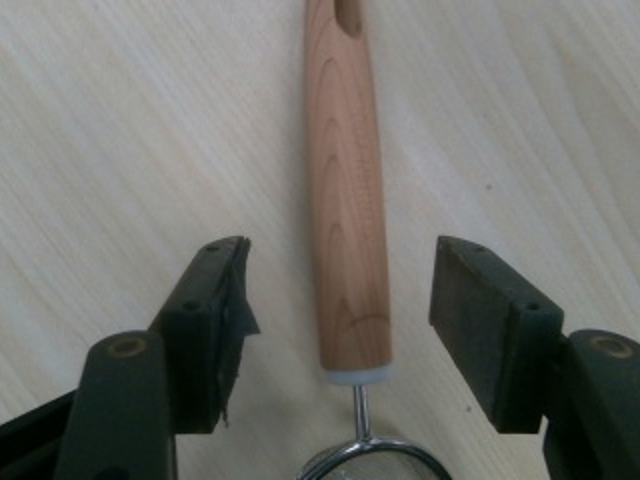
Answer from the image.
Question: Given the spot at pixel (193, 427) and the spot at pixel (299, 161), return the one farther from the camera.
Answer: spot at pixel (299, 161)

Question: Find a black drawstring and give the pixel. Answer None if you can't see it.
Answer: None

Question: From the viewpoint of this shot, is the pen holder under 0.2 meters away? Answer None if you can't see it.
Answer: None

Question: Give me the direct distance from the handle located at (343, 201) to the spot at pixel (615, 119). (in m) Number only. Answer None if you can't see it.
Answer: 0.104

